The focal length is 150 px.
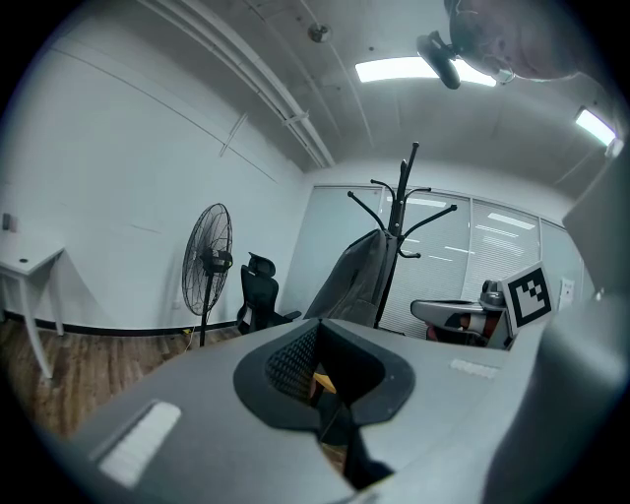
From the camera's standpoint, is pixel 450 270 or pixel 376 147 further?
pixel 376 147

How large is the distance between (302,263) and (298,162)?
1.645 meters

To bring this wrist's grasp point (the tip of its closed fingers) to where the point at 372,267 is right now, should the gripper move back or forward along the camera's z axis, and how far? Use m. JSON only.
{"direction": "forward", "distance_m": 0.221}

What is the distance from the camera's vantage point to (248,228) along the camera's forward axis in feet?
5.571

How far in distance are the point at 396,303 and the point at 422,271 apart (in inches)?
17.79

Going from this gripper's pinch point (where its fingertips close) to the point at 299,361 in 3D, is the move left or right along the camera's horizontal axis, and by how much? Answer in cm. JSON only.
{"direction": "left", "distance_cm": 1.8}

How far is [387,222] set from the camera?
1657mm

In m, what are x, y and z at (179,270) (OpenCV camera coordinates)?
(-1.298, 0.188, 1.114)

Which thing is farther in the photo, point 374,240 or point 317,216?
point 317,216

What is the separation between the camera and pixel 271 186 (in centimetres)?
187.5

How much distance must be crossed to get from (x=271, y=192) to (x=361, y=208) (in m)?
1.227

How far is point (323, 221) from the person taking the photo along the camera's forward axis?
206.4 cm

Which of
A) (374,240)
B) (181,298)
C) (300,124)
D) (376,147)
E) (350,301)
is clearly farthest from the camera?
(376,147)

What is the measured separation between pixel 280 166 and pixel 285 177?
18.3cm

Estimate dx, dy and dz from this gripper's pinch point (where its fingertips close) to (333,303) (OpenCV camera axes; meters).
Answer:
(0.038, 0.089, 0.274)

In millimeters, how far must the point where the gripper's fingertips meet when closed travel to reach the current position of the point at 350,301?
227

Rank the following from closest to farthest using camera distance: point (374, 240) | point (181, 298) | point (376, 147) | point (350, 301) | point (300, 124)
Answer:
1. point (350, 301)
2. point (374, 240)
3. point (181, 298)
4. point (300, 124)
5. point (376, 147)

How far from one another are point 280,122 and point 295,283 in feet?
7.713

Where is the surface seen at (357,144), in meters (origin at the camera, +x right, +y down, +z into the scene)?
(0.662, -1.696, 2.024)

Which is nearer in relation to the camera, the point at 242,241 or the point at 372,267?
the point at 372,267

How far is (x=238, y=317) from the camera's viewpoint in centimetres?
135.8

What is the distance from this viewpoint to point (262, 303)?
3.956 ft

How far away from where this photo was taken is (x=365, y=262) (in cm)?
36.7

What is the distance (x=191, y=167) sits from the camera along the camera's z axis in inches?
40.56

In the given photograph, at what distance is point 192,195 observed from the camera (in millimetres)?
1106

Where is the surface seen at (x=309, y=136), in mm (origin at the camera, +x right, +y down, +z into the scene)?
(-87, -1496, 1661)

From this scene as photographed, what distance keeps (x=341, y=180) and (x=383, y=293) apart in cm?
198.7
